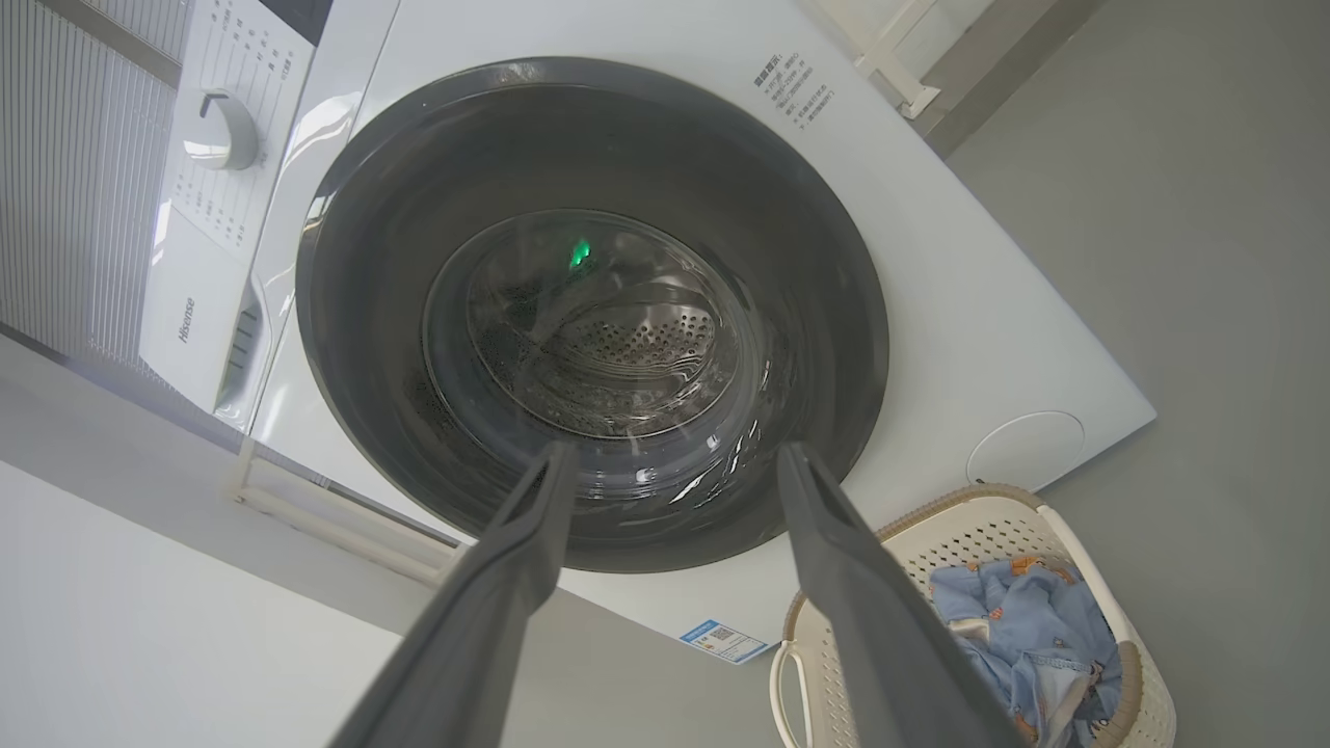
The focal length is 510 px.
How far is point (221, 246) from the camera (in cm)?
40.6
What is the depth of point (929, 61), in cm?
108.6
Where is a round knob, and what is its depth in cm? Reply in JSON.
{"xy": [219, 131], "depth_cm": 34.7}
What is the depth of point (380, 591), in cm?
154.4
